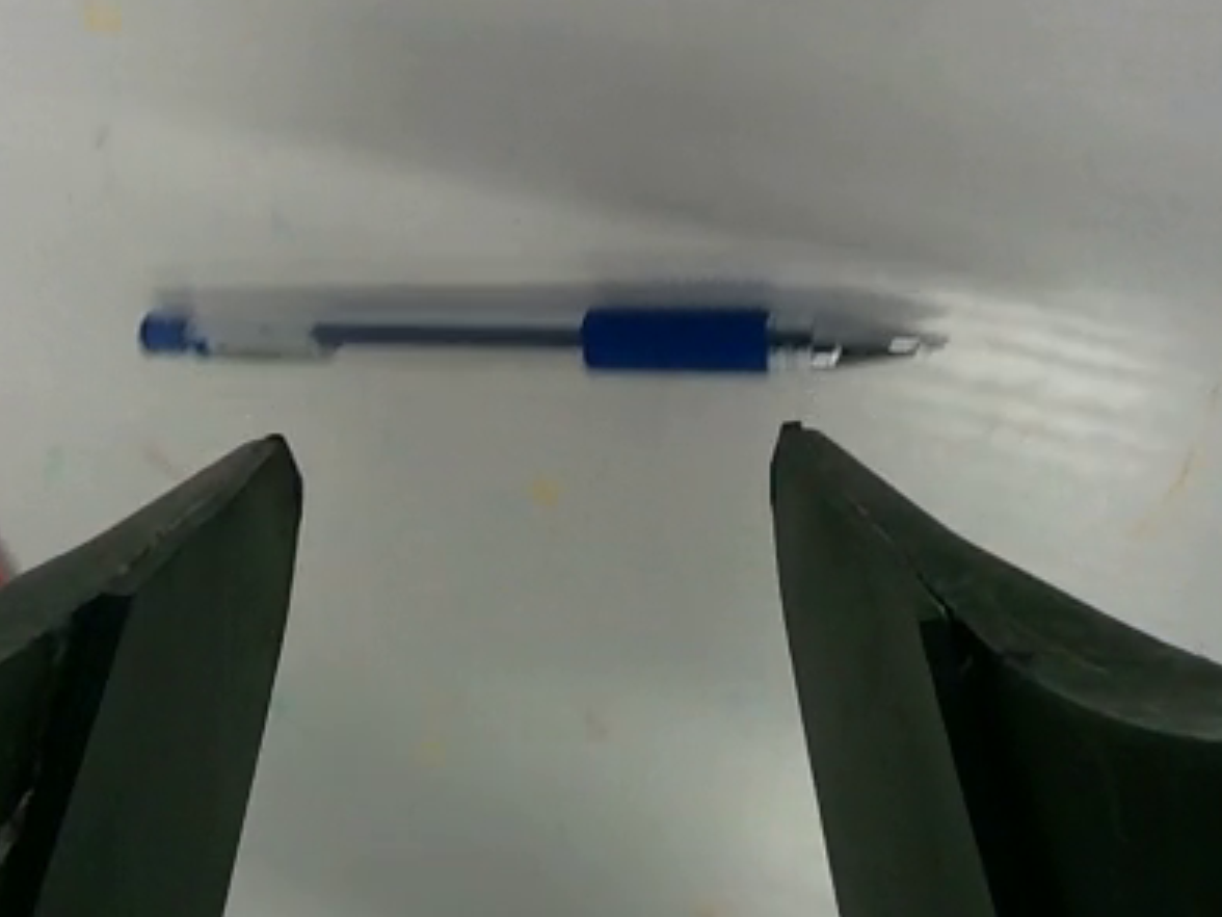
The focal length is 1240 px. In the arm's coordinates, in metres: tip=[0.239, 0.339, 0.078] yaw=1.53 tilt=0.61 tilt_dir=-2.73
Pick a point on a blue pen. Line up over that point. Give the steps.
Blue pen: pixel (628, 338)
Where the gripper would land: (635, 323)
Gap right in the picture ≈ -0.002 m
Gap up in the picture ≈ -0.002 m
Picture right, in the arm's axes = (cos(yaw), sin(yaw)) = (cos(1.53), sin(1.53)) = (0.041, 0.999)
Picture up, in the arm's axes = (-sin(yaw), cos(yaw)) = (-0.999, 0.041)
Move = gap right * picture right + gap up * picture up = -0.002 * (0.041, 0.999) + (-0.002) * (-0.999, 0.041) = (0.002, -0.002) m
Target = tip + move = (0.239, 0.339) + (0.002, -0.002) = (0.241, 0.337) m
Length of the move = sqrt(0.002^2 + (-0.002)^2) = 0.003 m
Already lined up (within 0.02 m)? 0.003 < 0.02, so yes
